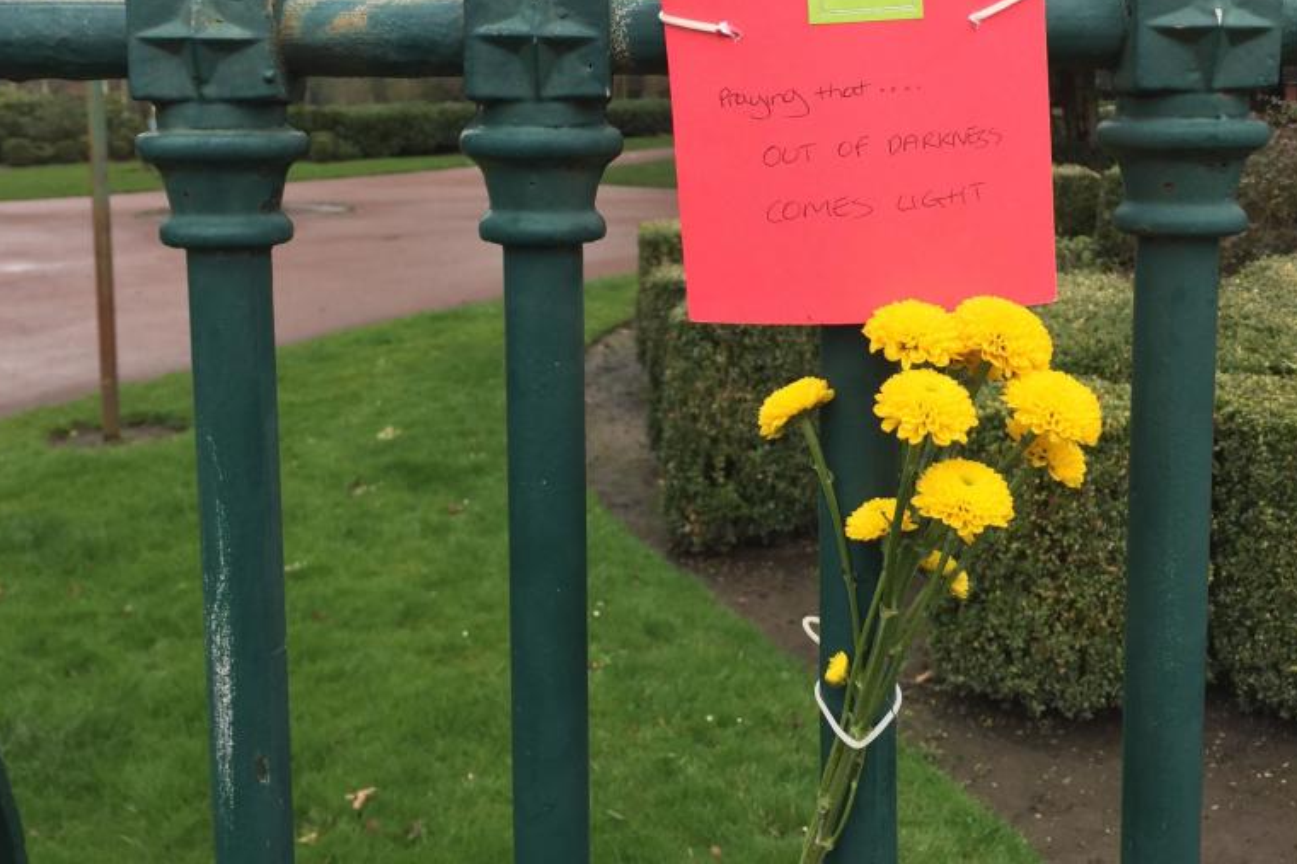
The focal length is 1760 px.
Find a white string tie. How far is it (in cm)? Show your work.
Position in the image: (830, 718)
Endpoints: (801, 619), (875, 742)
Apparent span = √((875 − 801)² + (742 − 619)²) = 144 px
Physical span ≈ 6.8 cm
Distance from the camera = focal length × physical span ÷ apparent span = 1760 × 6.8 ÷ 144 = 83.1 cm
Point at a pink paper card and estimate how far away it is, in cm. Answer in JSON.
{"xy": [853, 0], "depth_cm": 83.1}
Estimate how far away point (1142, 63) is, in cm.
82.7
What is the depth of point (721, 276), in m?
0.84
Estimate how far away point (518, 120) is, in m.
0.83
